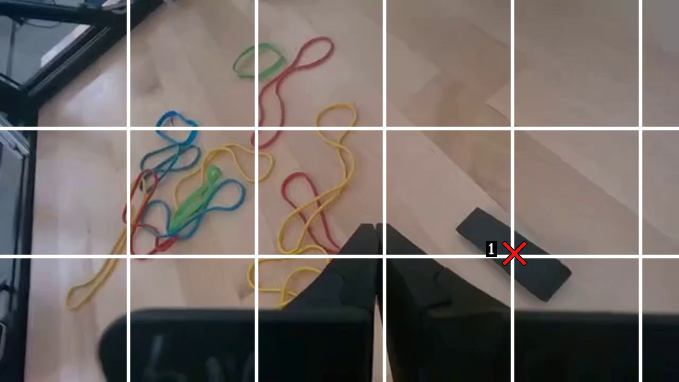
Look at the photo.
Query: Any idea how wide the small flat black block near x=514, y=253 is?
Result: 2.0 cm
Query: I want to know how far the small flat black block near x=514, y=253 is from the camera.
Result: 18.8 cm
